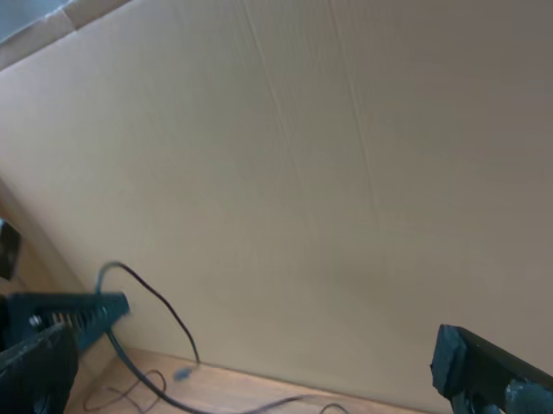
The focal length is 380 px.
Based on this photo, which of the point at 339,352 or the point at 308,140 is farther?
the point at 339,352

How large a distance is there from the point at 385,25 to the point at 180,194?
400 mm

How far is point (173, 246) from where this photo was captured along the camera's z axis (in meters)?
0.708

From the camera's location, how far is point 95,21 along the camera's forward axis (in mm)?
499

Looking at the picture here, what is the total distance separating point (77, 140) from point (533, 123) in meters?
0.665

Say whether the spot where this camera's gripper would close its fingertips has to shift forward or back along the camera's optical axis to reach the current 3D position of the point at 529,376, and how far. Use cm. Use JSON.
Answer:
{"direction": "back", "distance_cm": 2.6}

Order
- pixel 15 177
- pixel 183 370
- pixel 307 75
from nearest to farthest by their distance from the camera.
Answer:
1. pixel 307 75
2. pixel 15 177
3. pixel 183 370

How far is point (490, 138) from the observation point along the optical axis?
384 millimetres

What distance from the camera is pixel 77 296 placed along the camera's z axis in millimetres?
269

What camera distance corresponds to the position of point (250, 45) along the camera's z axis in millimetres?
434

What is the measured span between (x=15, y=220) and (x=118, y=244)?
299 millimetres

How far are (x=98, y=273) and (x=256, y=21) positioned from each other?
2.403 feet

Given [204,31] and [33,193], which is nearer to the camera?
[204,31]

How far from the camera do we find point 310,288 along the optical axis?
61.5 centimetres

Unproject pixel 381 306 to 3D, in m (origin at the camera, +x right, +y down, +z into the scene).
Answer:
(0.160, 0.151, 0.573)

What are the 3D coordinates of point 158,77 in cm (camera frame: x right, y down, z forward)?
(-16.3, -17.9, 50.8)

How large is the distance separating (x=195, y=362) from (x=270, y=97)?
2.438 feet

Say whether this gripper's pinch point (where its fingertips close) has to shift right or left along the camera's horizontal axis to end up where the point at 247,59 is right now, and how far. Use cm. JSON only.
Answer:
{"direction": "left", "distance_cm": 3.1}

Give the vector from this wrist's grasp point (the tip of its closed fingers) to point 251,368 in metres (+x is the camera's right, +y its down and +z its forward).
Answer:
(-0.052, 0.330, 0.744)

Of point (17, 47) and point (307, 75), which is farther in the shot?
point (17, 47)

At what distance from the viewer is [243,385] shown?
83.4 centimetres

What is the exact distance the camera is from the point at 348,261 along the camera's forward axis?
0.551 meters

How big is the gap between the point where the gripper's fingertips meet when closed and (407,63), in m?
0.362

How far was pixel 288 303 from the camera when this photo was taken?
2.163 feet

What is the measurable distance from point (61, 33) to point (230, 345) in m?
0.667

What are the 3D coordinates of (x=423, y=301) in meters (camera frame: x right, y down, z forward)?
(0.207, 0.134, 0.534)

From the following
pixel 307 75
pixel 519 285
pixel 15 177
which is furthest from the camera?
pixel 15 177
